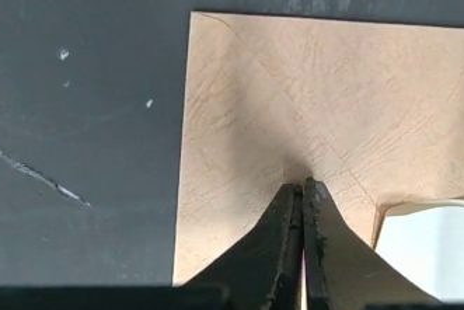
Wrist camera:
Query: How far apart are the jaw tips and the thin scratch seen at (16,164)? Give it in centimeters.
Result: 7.1
